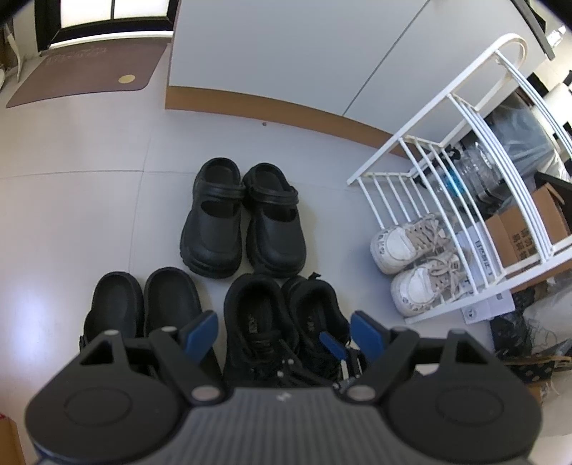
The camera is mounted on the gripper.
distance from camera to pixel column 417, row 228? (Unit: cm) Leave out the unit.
55.8
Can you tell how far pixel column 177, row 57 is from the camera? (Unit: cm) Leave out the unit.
43.8
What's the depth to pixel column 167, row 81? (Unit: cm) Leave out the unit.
49.9
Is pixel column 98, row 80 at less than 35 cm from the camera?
no
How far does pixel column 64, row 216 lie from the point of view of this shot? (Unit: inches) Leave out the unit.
15.8
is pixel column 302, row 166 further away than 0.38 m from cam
yes
